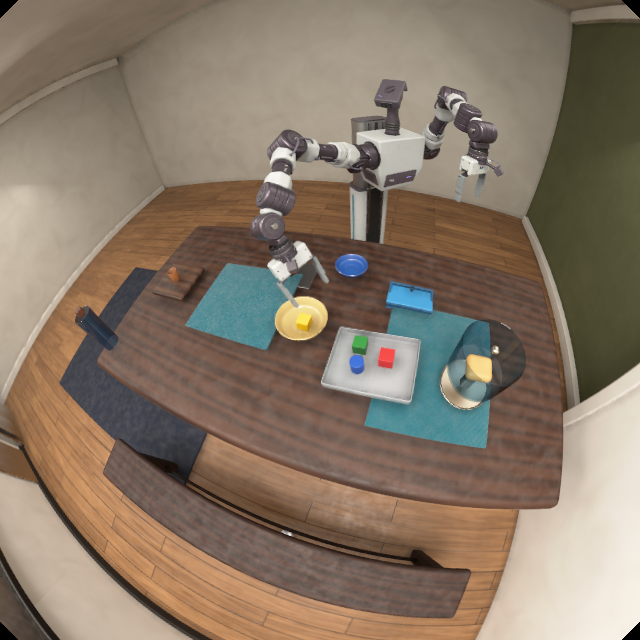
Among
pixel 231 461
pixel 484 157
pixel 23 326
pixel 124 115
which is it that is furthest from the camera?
pixel 124 115

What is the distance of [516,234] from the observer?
7.712ft

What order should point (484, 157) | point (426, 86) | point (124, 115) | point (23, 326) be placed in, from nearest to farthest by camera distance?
point (484, 157)
point (426, 86)
point (23, 326)
point (124, 115)

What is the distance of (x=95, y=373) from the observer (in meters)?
1.749

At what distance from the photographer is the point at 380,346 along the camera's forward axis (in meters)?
0.834

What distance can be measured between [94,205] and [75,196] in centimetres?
38.6

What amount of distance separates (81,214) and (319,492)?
447.8 cm

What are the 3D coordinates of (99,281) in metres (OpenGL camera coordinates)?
(-2.828, 0.494, -2.552)

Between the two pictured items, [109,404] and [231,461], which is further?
[109,404]

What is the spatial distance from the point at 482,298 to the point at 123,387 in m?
2.419

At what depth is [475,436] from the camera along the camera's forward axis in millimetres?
631

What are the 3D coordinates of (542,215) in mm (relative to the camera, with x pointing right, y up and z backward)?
(2465, 1157, -2043)

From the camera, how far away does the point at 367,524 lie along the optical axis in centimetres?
110.3

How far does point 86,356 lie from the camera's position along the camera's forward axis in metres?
1.865

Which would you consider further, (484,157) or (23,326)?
(23,326)

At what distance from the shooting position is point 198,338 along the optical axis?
940 millimetres

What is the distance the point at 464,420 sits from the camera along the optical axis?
665 millimetres

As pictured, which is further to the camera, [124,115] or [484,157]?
[124,115]

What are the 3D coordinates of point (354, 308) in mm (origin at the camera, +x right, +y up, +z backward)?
(125, 42, -956)

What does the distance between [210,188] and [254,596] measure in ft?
15.252

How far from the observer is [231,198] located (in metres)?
3.187

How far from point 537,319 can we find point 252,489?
5.452 ft

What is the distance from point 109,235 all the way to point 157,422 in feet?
11.197
